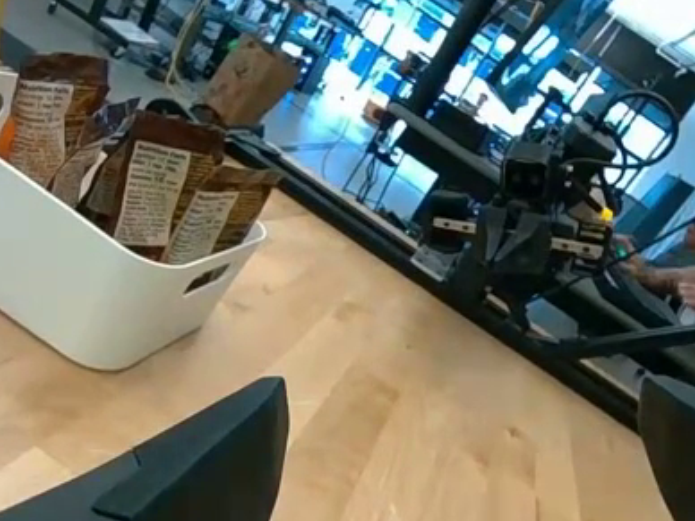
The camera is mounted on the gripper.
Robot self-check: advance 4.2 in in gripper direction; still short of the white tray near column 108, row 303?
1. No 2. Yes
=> 2.
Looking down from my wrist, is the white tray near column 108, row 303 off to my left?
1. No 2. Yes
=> 2.
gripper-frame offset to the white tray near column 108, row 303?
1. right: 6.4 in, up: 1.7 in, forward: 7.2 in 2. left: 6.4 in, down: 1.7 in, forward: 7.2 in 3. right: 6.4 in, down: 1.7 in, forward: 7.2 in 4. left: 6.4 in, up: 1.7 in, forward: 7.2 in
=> 2.
